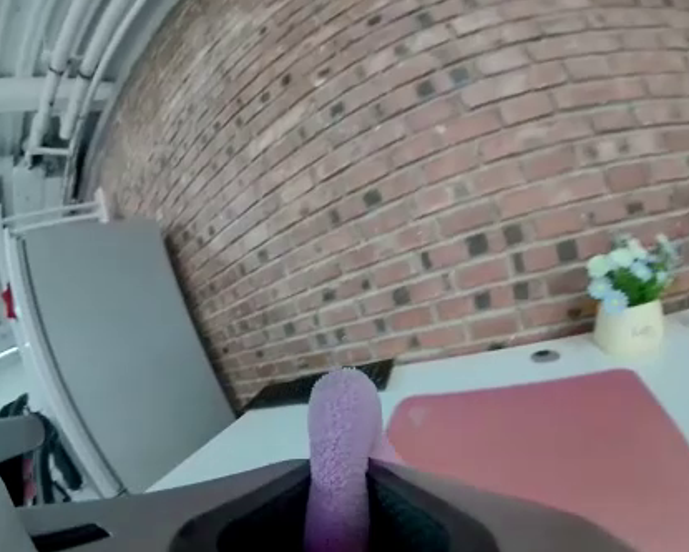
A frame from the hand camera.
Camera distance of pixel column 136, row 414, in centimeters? 55.8
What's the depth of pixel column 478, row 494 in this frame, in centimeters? 5.7
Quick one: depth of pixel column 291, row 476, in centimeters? 7.1
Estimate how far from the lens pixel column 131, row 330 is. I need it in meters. 0.652
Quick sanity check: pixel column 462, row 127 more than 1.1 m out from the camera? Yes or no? No.
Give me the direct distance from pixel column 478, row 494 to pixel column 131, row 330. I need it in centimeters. 94.6
